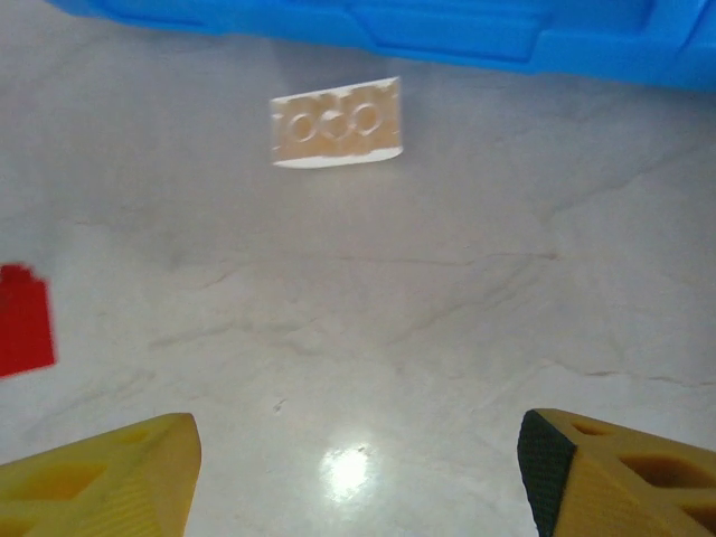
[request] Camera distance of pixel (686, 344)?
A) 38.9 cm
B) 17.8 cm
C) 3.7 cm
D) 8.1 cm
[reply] B
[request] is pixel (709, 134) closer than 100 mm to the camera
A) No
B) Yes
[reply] A
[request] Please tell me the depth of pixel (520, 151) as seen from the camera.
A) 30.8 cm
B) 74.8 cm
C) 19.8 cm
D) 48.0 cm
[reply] C
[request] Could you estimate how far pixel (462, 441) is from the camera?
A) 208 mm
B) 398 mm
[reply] A
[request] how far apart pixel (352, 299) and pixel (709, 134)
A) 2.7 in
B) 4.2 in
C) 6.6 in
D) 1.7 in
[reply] C
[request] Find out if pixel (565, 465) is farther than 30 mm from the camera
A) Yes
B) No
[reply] A
